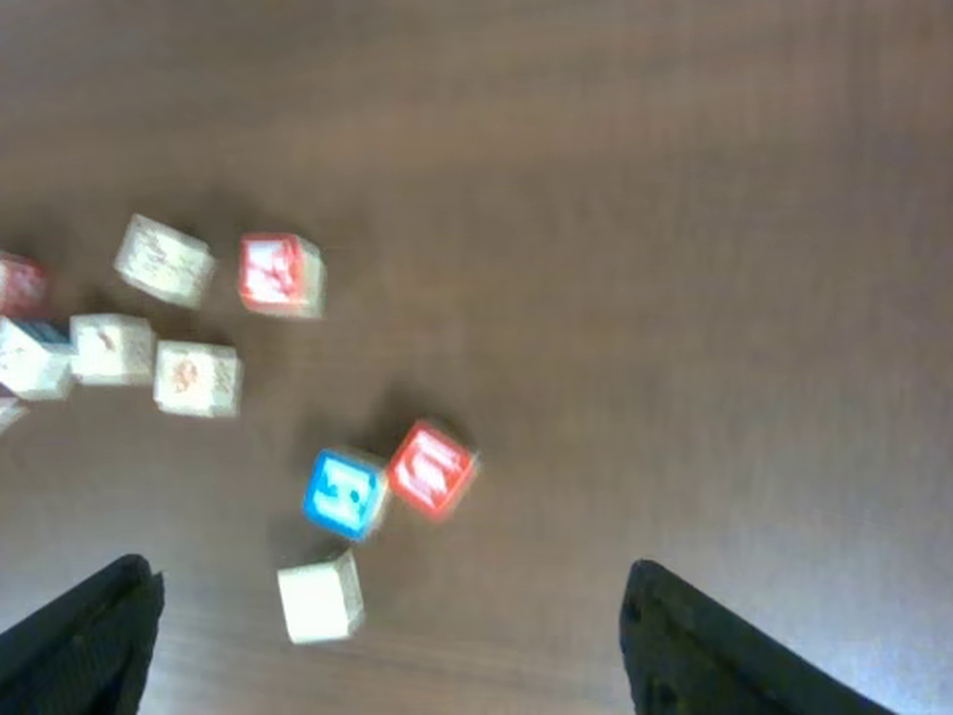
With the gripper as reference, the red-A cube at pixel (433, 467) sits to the right.
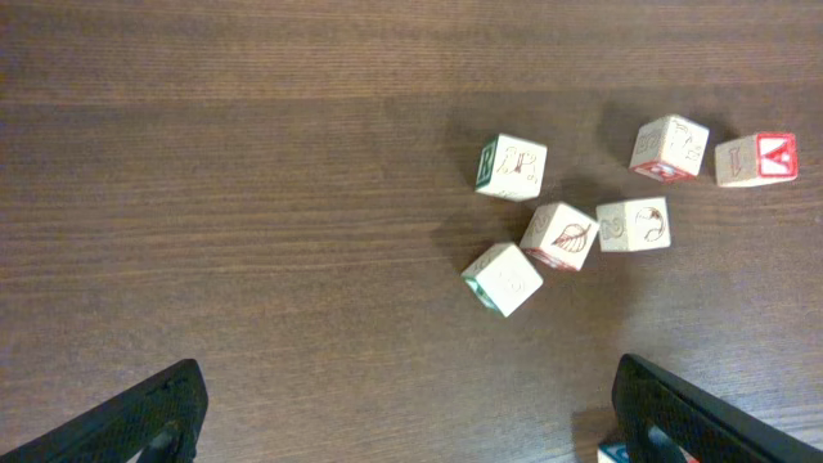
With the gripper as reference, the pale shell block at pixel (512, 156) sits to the right.
